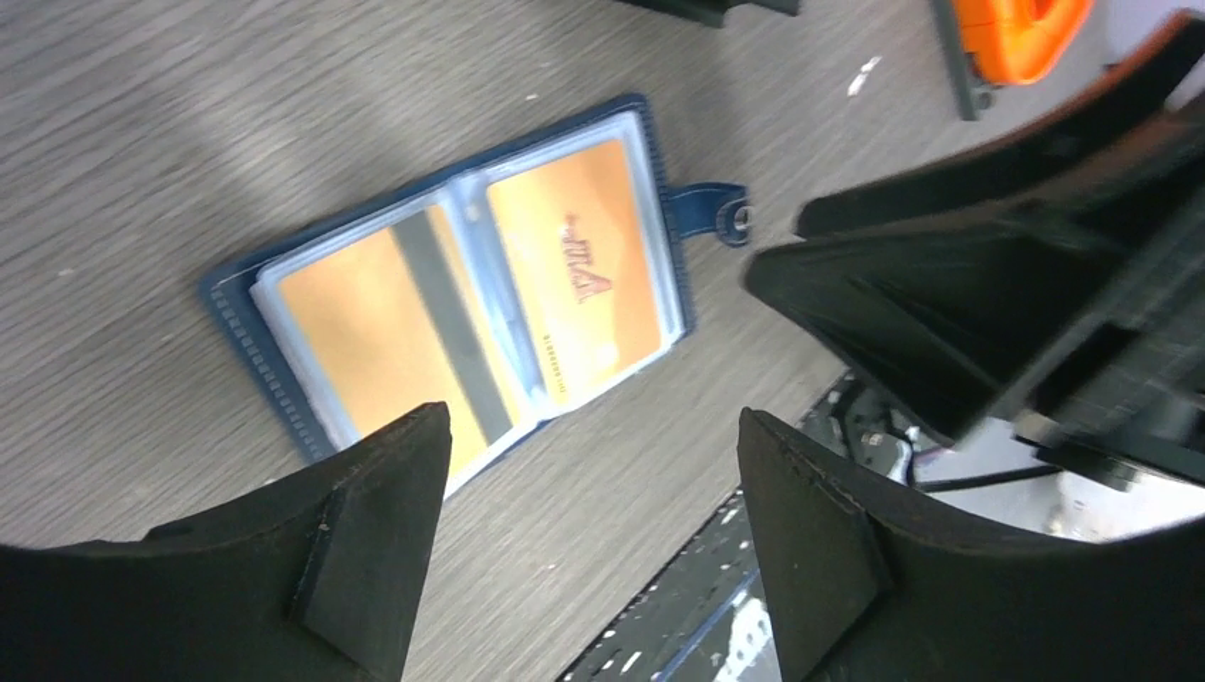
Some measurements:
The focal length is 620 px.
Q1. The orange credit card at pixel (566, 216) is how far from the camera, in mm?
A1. I'd say 213 mm.

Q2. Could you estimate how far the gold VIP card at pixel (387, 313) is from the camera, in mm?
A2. About 184 mm from the camera.

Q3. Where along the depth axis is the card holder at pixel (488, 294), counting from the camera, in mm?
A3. 203 mm, roughly.

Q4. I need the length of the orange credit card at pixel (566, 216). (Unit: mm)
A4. That's around 84 mm.

